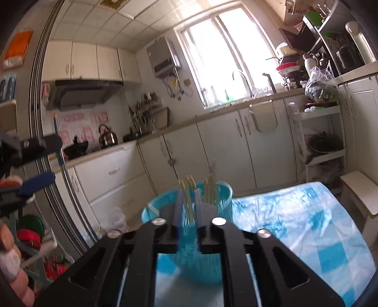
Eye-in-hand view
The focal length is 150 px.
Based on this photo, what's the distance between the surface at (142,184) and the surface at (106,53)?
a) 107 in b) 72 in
b
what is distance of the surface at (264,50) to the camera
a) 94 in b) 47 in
b
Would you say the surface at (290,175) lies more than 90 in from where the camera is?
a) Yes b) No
b
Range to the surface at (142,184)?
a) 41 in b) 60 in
b
